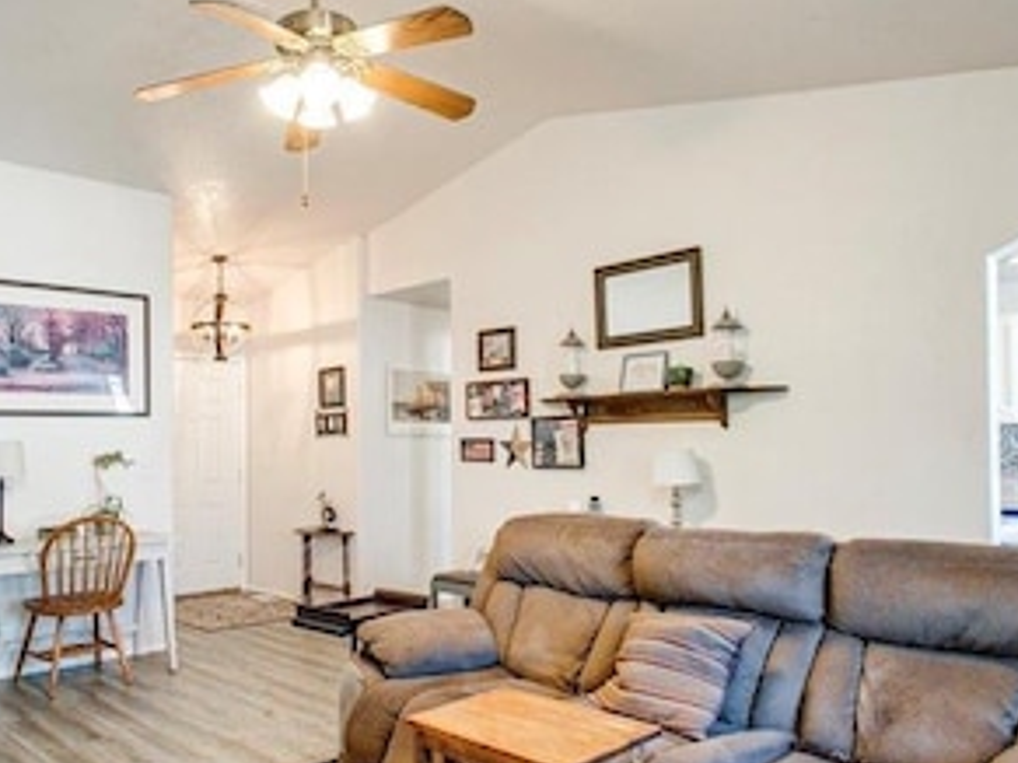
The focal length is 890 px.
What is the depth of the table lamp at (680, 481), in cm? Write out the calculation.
Edge pixels: (680, 447), (680, 525)
Actual span ~ 36.6 cm
Apparent span = 525 - 447 = 78 px
Distance from the camera = focal length * actual span / apparent span = 890 * 36.6 / 78 = 417.6 cm
